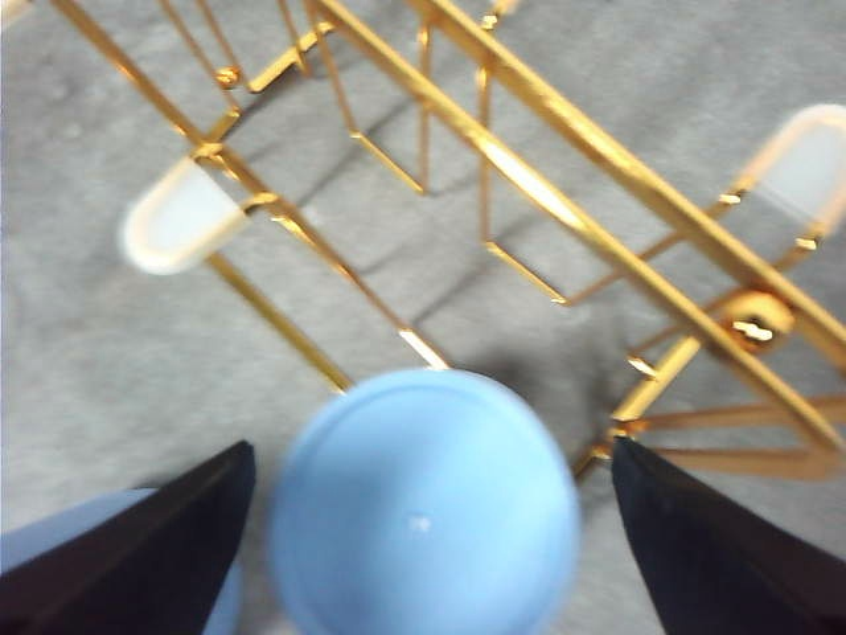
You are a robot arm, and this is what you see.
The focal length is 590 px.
I need the offset from my fingertips to the cup @ (424,516) along my own left/right, up/down and forward/back axes. Roughly is fine. Reply in plain English.
To get to the cup @ (424,516): 3 mm to the left, 14 mm down and 1 mm back.

I need the offset from my fingertips to the cupholder @ (554,199) along my own left/right, up/down and forward/back axes. Roughly is fine. Reply in plain English.
To get to the cupholder @ (554,199): 18 mm to the right, 55 mm up and 10 mm back.

